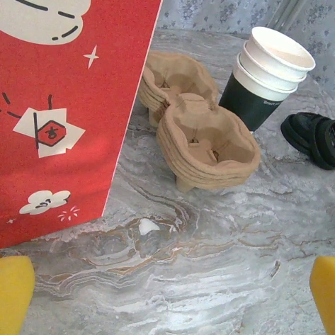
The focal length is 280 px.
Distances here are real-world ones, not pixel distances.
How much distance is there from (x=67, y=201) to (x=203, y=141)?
19.4 cm

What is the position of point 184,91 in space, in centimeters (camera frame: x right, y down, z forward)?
(2.6, -10.9, 40.0)

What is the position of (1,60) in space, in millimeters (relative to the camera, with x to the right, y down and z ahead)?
(-71, -46, 118)

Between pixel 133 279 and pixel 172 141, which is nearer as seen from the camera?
pixel 133 279

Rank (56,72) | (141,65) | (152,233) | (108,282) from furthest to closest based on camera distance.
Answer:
(152,233) > (108,282) > (141,65) > (56,72)

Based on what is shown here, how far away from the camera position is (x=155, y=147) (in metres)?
0.364

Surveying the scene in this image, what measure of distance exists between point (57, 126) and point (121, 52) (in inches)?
2.21

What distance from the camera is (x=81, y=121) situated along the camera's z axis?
0.545 ft

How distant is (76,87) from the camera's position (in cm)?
14.7

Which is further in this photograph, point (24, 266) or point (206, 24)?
point (206, 24)

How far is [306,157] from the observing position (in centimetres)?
45.9

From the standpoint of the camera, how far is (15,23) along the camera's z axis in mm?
110

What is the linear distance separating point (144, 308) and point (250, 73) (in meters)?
0.281

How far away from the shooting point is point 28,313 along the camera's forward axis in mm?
210

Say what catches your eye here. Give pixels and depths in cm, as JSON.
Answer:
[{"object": "marble table", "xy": [171, 295], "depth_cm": 25.2}]

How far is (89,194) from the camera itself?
0.231 meters

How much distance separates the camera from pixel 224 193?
13.82 inches

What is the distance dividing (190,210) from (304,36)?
2.295 feet
